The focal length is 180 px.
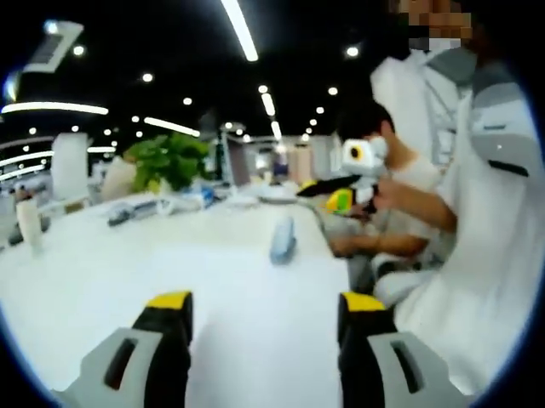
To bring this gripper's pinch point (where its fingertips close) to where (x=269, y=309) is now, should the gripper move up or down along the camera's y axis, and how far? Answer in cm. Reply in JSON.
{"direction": "down", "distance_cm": 4.0}

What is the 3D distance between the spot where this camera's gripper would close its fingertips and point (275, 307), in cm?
4.9

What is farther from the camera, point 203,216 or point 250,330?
point 203,216

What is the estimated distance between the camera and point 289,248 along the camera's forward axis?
0.723ft

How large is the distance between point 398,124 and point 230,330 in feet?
8.942

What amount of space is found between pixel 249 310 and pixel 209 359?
63 millimetres

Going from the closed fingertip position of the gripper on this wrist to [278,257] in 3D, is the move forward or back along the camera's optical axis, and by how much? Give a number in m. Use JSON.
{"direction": "forward", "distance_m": 0.091}

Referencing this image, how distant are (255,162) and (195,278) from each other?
21.603ft

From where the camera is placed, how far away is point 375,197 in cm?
32.0

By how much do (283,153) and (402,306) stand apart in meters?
6.471

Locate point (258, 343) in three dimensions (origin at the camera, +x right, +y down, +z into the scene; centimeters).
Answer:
(-1.0, 10.0, 11.0)

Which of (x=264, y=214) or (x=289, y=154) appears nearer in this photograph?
(x=264, y=214)

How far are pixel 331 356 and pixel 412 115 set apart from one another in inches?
96.07

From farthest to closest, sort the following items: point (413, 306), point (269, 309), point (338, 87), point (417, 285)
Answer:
1. point (338, 87)
2. point (417, 285)
3. point (413, 306)
4. point (269, 309)

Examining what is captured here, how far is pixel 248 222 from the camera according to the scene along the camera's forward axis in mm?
419

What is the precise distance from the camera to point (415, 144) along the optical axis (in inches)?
60.03

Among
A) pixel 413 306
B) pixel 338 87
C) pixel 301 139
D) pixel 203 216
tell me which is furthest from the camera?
pixel 301 139

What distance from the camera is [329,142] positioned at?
5.761 m

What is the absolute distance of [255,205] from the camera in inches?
22.56

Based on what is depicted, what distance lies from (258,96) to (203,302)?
15.142 feet

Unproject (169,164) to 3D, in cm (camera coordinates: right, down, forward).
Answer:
(-30.7, -14.2, 47.3)

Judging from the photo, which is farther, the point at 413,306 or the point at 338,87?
the point at 338,87

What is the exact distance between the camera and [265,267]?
0.227 meters

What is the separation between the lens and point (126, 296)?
0.138 metres

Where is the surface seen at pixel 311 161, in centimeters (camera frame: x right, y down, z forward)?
(143.0, -176.9, 621.5)

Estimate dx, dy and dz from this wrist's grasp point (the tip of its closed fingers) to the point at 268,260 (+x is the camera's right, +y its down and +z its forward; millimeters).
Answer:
(-1, 17, 121)

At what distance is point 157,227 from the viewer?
1.252ft
